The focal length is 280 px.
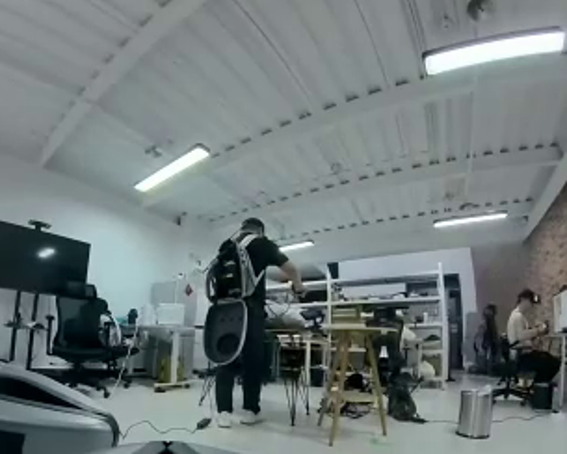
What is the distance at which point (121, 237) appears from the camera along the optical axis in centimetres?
376.0

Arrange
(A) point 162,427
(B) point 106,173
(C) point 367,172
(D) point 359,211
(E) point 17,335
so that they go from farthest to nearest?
(D) point 359,211 > (C) point 367,172 > (B) point 106,173 > (E) point 17,335 > (A) point 162,427

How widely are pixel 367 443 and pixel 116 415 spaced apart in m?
1.707

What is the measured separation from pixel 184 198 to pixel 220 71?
2.449 meters

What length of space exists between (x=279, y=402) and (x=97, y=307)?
2.244 metres

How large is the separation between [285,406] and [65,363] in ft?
8.732

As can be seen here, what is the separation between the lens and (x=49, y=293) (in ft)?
7.376

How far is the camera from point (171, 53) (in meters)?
2.296

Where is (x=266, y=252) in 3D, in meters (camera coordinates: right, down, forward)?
(-0.112, 0.171, 2.022)

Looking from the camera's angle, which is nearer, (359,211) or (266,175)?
(266,175)

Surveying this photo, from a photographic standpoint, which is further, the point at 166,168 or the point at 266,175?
the point at 266,175

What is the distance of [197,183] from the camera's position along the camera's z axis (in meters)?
4.198

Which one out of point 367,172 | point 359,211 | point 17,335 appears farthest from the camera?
point 359,211

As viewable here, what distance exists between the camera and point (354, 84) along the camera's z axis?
9.451 feet

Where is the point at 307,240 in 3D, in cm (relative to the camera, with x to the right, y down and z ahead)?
(45.8, 25.7, 563.2)

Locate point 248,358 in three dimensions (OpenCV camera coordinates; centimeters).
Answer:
(-20.1, 88.3, 179.8)

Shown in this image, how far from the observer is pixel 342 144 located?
370.6cm

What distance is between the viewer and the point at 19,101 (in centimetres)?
208.9

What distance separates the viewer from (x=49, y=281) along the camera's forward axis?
2285 mm

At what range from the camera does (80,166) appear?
3209mm

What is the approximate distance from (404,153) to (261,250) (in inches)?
107.69

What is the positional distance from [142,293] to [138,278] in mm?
243

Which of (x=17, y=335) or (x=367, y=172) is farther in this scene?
(x=367, y=172)
